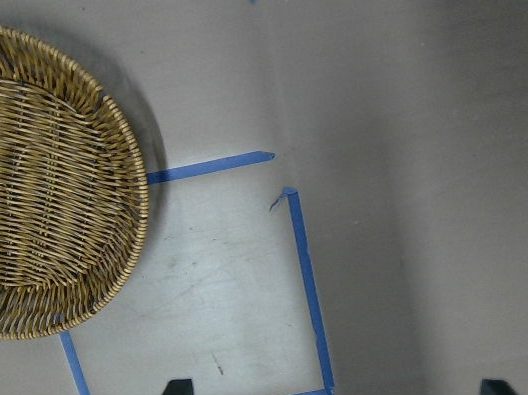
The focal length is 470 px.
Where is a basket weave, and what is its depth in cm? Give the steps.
Position in the image: (57, 185)
Opposite edges: (56, 50), (56, 332)
Apparent size = 332 - 50 = 282 px
Physical size ≈ 22.7 cm
Depth = focal length · physical size / apparent size = 470 · 22.7 / 282 = 37.8 cm
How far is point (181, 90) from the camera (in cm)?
37.8
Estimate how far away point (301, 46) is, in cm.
37.0
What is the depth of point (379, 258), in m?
0.424
